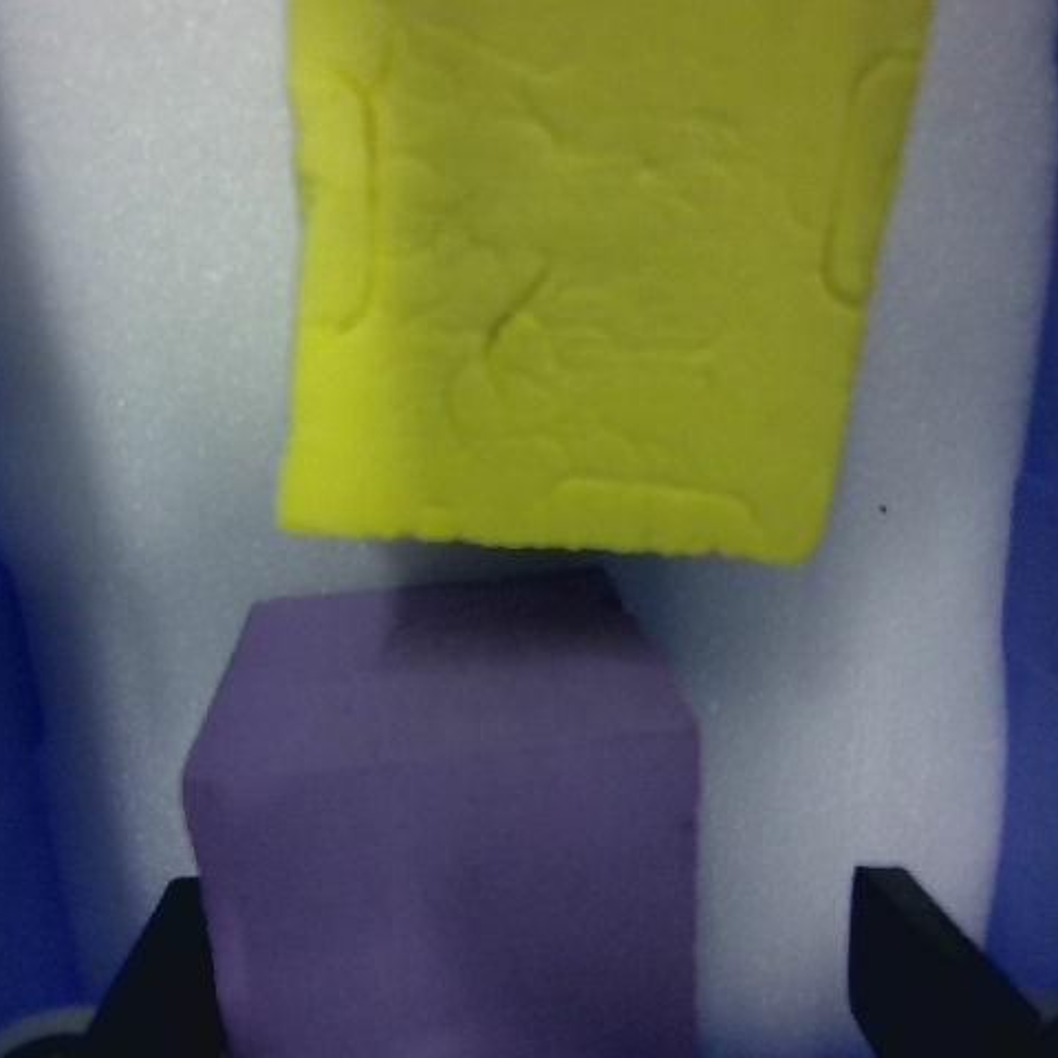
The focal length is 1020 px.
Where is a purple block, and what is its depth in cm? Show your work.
Location: (441, 776)
Endpoints: (188, 815), (695, 815)
Apparent span = 695 - 188 = 507 px
Actual span ≈ 5.7 cm
Distance = focal length * actual span / apparent span = 1020 * 5.7 / 507 = 11.5 cm
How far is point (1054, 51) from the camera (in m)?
0.152
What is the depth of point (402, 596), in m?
0.169
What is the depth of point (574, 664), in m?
0.135
